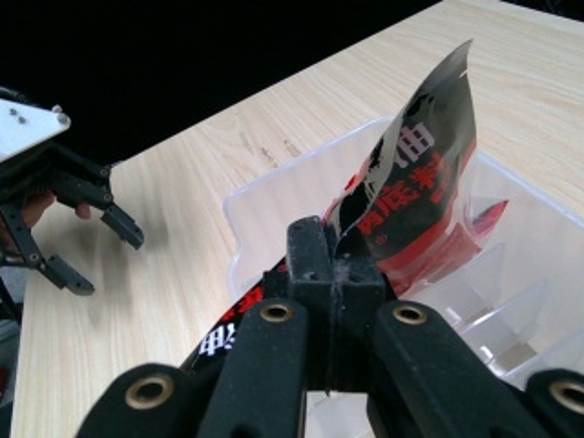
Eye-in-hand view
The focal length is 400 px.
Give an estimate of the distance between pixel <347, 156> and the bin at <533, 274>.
11.5 centimeters
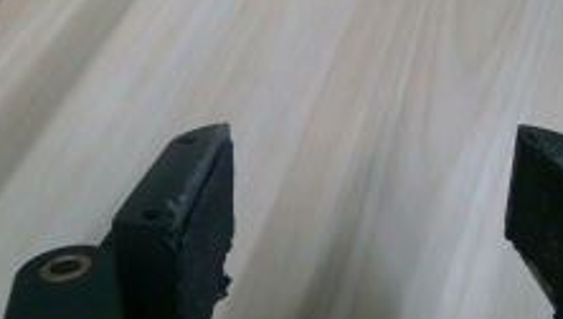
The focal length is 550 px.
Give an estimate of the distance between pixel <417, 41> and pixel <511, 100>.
3.3 centimeters
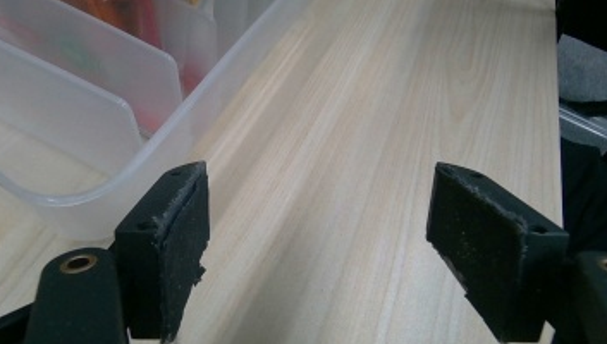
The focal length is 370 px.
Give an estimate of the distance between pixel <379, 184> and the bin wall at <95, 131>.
13.4 centimeters
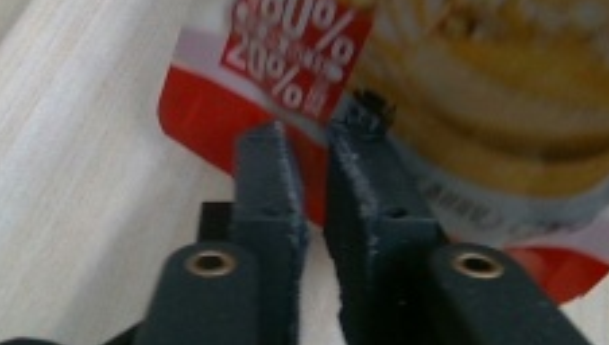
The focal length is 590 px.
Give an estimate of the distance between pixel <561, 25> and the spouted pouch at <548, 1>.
0.5 centimeters
